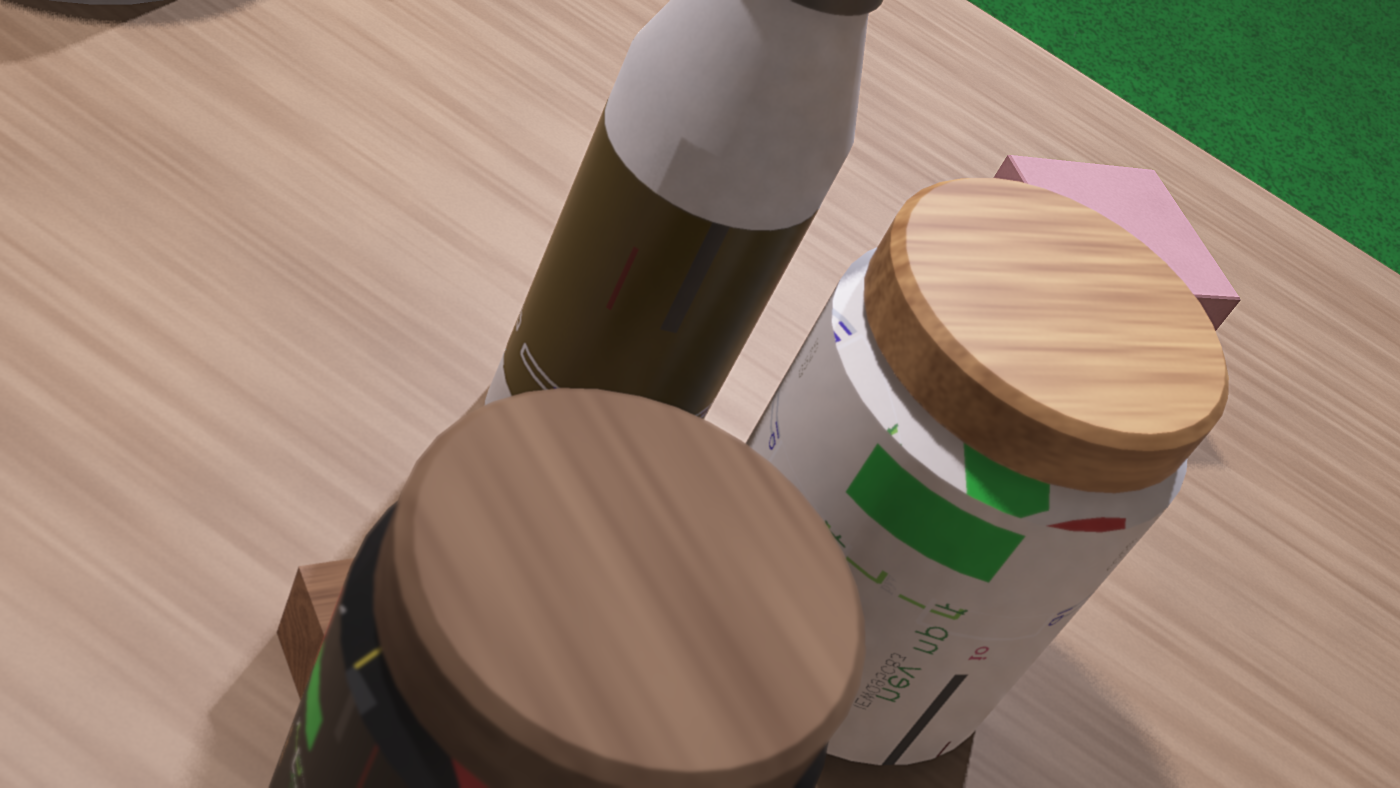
Give me the direct distance from point (570, 370) to the jar at (987, 440).
=> ~95 millimeters.
Pick the farther one: point (648, 557) or the jar at (987, 440).
=> The jar at (987, 440).
How much extra depth does point (789, 297) have over point (1159, 399)?
=> ~150 millimeters.
I'd like the distance from the camera to point (637, 673).
=> ~210 millimeters.
Quick sanity check: point (625, 392) more than 200 millimeters out from the camera?
=> Yes.
